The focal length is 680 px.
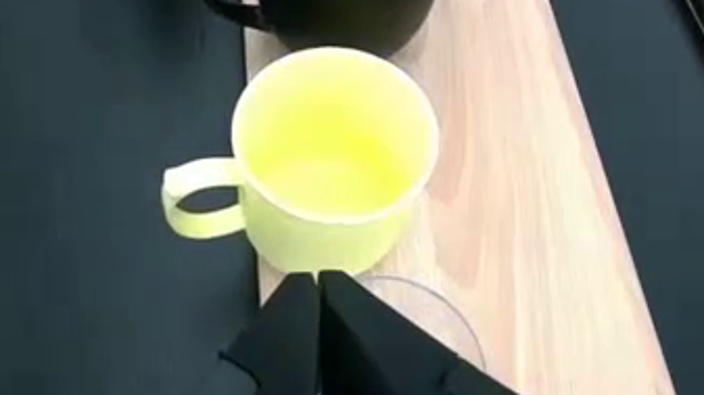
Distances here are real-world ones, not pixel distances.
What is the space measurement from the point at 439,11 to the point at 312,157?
0.482 ft

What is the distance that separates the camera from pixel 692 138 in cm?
46.7

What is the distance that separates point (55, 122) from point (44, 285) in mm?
108

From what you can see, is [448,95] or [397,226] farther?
[448,95]

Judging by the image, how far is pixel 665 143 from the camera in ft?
1.518

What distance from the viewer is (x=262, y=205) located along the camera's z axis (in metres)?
0.273

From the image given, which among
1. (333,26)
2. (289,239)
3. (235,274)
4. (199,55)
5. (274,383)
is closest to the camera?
(274,383)

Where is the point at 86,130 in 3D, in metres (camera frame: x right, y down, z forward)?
(-0.168, -0.042, 0.409)

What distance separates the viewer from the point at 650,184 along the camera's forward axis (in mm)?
448

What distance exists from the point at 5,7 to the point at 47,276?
206 mm

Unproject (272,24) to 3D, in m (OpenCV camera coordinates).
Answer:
(-0.043, -0.093, 0.361)

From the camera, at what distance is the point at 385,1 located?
328mm

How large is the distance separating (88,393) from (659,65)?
16.39 inches

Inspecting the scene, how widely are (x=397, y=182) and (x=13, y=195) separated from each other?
23.1 cm

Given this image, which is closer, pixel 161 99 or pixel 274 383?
pixel 274 383

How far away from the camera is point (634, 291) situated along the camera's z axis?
366 millimetres

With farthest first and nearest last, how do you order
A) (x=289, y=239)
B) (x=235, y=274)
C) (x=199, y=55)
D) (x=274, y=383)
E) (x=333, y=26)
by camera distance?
(x=199, y=55), (x=235, y=274), (x=333, y=26), (x=289, y=239), (x=274, y=383)

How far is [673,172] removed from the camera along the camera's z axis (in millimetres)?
455

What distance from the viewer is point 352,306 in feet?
0.299

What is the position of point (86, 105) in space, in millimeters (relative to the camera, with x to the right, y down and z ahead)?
(-171, -59, 416)

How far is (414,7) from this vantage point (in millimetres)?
344

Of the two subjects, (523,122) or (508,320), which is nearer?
(508,320)

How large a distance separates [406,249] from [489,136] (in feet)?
0.285
